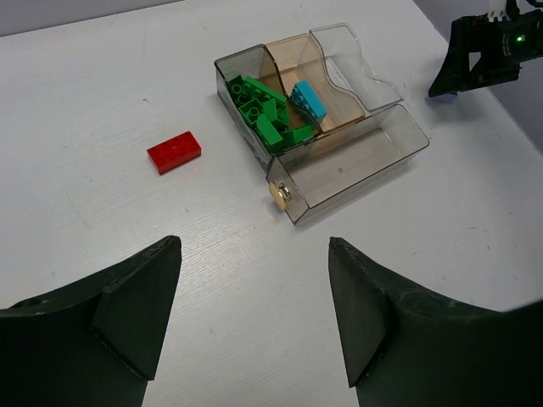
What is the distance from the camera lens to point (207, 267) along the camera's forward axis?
16.20 inches

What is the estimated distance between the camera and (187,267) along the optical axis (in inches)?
16.02

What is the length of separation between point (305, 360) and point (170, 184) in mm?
279

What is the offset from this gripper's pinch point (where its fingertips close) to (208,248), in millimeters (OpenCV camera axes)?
(-66, 35, 271)

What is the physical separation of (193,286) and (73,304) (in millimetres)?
339

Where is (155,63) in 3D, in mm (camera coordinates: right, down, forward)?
(-166, -218, 503)

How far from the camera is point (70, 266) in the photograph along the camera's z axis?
1.250ft

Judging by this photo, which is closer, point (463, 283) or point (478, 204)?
point (463, 283)

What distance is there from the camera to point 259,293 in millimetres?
413

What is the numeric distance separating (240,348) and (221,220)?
158mm

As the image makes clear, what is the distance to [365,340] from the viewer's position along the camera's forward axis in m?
0.093

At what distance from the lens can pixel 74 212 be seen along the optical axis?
40.3cm

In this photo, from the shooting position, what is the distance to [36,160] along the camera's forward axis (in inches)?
16.36

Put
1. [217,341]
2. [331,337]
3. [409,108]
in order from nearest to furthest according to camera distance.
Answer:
1. [217,341]
2. [331,337]
3. [409,108]

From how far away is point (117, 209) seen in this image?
0.415 metres

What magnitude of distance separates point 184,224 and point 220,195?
0.201ft

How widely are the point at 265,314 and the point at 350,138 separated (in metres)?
0.291

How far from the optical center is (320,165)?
49.5cm

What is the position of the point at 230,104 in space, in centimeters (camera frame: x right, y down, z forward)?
(-4.9, -14.3, 46.7)

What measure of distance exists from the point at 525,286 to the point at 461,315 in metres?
0.563

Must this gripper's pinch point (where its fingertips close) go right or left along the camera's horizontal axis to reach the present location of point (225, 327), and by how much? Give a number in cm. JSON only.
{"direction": "left", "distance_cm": 4.2}

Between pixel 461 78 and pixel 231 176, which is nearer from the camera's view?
pixel 231 176

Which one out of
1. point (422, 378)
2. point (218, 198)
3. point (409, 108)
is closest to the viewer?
point (422, 378)

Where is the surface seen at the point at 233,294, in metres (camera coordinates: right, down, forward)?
(-0.038, 0.107, 0.406)

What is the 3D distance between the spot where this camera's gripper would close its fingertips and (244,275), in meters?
0.277

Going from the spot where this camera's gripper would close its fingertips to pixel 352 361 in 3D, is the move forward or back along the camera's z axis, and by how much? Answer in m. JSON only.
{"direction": "back", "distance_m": 0.043}

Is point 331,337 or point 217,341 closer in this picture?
point 217,341
